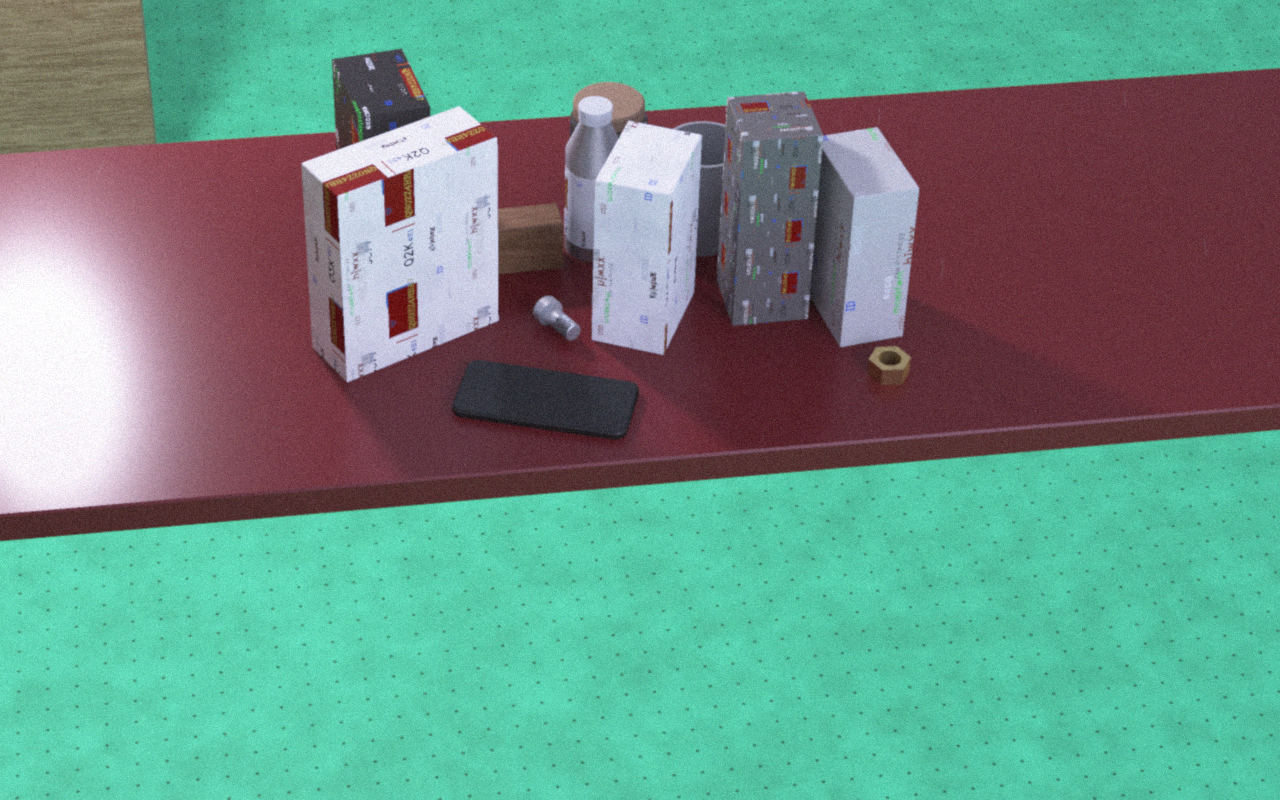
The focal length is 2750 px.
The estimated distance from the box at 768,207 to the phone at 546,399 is twenty-five centimetres.
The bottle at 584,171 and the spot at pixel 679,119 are twenty-seven centimetres apart.
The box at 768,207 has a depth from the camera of two hundred thirty-seven centimetres.
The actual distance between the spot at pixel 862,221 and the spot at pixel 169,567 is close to one hundred thirty-seven centimetres.
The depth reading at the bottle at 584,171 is two hundred forty-five centimetres.
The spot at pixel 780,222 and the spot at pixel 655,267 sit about twelve centimetres from each other.
